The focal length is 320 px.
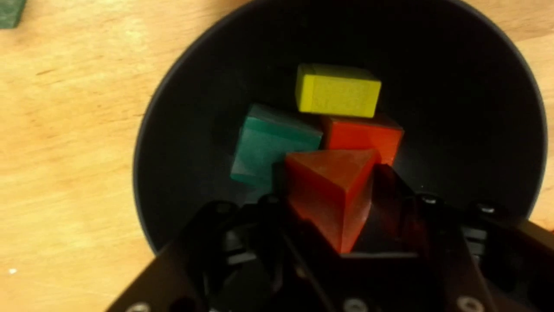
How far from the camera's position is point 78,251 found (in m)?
0.227

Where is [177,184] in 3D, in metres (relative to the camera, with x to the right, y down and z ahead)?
(-0.050, 0.013, 0.157)

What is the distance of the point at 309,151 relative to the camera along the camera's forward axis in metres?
0.162

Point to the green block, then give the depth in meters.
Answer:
[272, 141], 0.160 meters

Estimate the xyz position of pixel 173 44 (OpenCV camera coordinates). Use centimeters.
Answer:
(-5.6, -6.0, 16.9)

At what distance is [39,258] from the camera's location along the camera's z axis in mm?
228

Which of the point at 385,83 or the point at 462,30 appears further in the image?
the point at 385,83

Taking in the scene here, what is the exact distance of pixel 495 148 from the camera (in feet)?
0.474

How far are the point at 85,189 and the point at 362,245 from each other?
179mm

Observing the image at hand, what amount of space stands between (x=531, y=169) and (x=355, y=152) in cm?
7.3

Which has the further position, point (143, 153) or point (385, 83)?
point (385, 83)

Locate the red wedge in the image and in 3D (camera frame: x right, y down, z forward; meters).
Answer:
(337, 167), at (0.028, 0.004, 0.148)

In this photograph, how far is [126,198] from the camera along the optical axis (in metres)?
0.209

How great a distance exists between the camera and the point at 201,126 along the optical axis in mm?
163

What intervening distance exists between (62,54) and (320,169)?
0.150 meters

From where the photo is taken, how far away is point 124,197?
209mm

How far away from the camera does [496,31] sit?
11.1 cm

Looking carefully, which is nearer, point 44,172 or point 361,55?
point 361,55

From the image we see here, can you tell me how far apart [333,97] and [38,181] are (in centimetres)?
19.0
